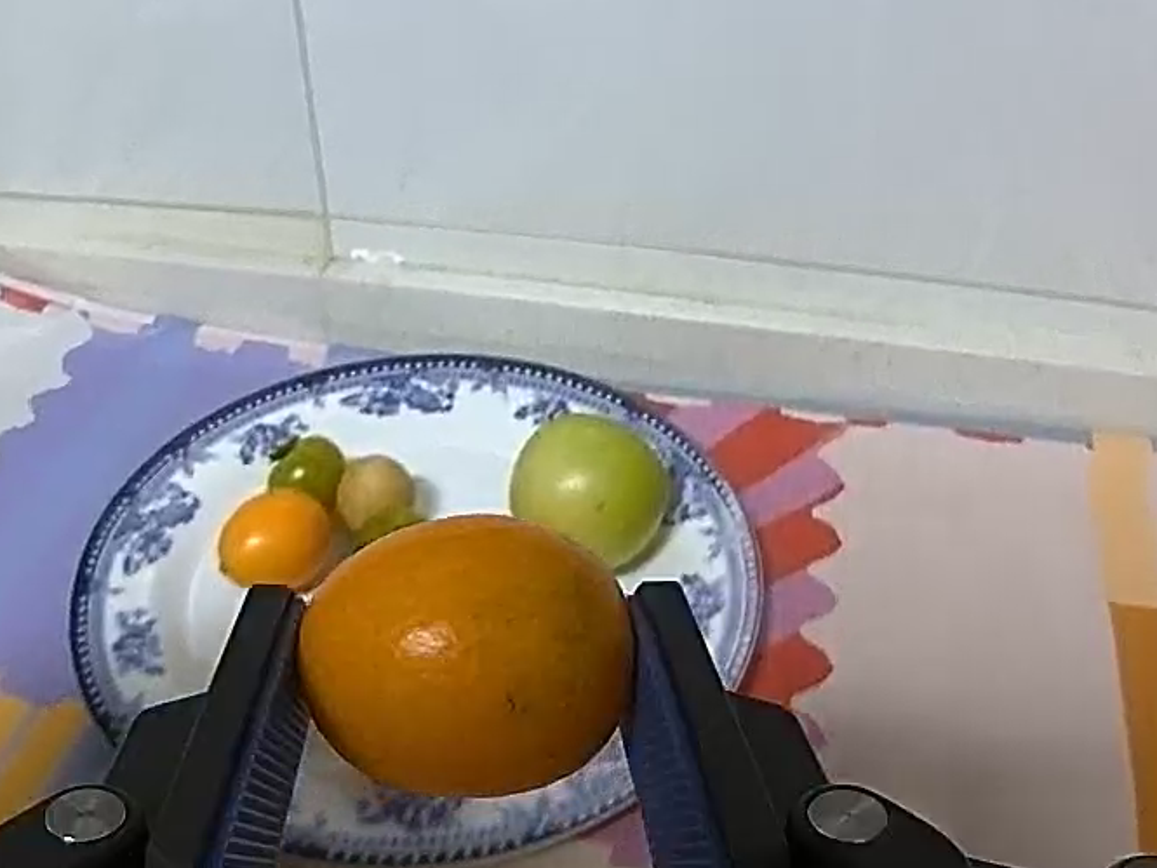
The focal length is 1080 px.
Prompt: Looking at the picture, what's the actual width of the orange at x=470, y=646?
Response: 0.034 meters

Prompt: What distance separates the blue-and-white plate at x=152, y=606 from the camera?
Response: 0.326 meters

